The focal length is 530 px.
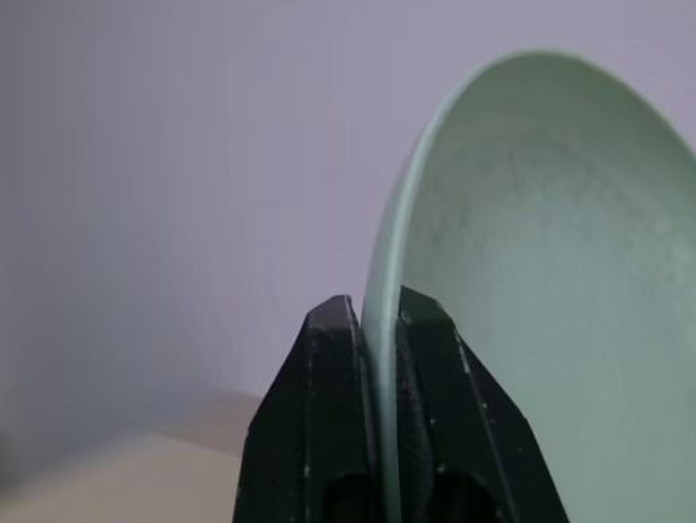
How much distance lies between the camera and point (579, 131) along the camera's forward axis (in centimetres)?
15.9

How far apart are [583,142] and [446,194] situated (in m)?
0.06

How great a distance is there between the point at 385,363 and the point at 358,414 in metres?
0.01

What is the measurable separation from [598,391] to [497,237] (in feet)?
0.19

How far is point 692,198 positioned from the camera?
0.607ft

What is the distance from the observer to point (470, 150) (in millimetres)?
132

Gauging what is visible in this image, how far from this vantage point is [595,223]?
16.9 centimetres

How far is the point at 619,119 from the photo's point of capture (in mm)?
163

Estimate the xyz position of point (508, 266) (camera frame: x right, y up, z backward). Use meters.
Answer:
(0.041, -0.001, -0.139)

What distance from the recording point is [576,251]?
0.16 m

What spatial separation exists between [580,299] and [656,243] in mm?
47

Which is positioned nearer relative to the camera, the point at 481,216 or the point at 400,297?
the point at 400,297

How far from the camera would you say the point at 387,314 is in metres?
0.08

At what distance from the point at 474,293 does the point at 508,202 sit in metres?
0.03

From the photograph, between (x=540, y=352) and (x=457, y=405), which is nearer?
(x=457, y=405)

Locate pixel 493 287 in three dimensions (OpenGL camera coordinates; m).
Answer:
(0.036, -0.007, -0.133)

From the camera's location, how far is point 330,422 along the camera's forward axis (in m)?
0.06

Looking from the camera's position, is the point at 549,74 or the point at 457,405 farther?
the point at 549,74

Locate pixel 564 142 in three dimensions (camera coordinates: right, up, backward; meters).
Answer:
(0.062, 0.034, -0.157)

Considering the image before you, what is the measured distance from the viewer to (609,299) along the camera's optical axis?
0.553ft

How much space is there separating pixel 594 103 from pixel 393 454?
5.05 inches
